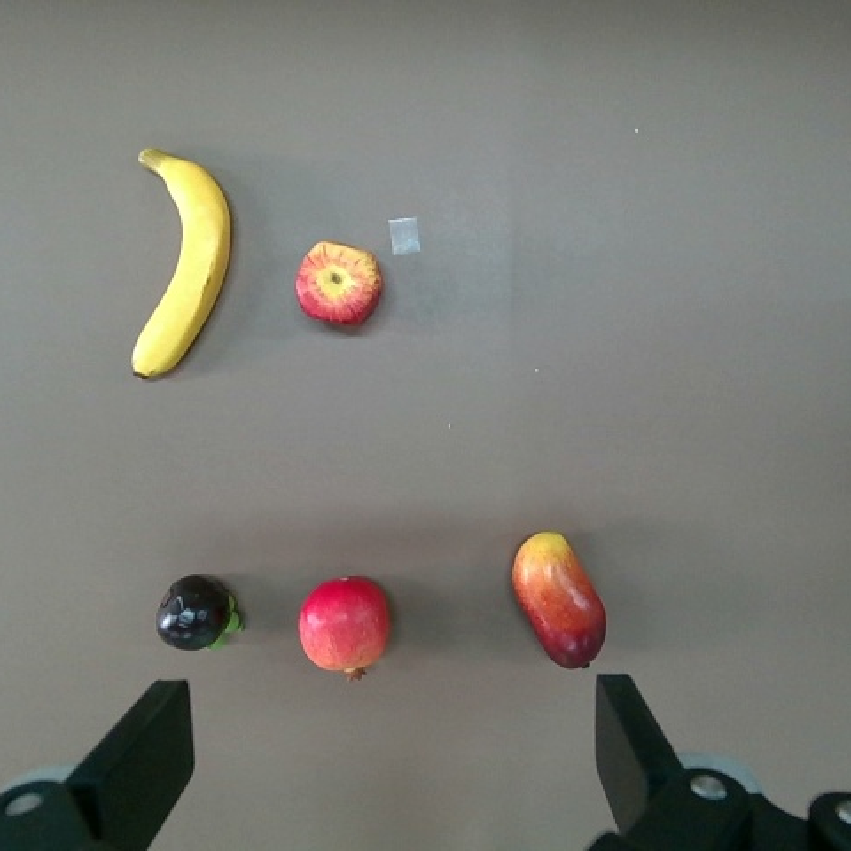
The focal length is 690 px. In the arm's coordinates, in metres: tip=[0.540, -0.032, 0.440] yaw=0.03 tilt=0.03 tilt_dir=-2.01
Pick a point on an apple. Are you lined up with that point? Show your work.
Apple: at (339, 286)
Spot straight below the gripper: (437, 444)
Gap right in the picture ≈ -0.074 m
Gap up in the picture ≈ 0.134 m
Picture right, in the arm's axes = (cos(yaw), sin(yaw)) = (cos(0.03), sin(0.03)) = (1.000, 0.030)
Picture up, in the arm's axes = (-sin(yaw), cos(yaw)) = (-0.030, 1.000)
Move = gap right · picture right + gap up · picture up = -0.074 · (1.000, 0.030) + 0.134 · (-0.030, 1.000) = (-0.078, 0.132) m
Goal = tip + move = (0.540, -0.032) + (-0.078, 0.132) = (0.462, 0.100) m
Length of the move = √((-0.078)² + 0.132²) = 0.153 m
Lined up (within 0.02 m)? 0.153 ≥ 0.02, so no
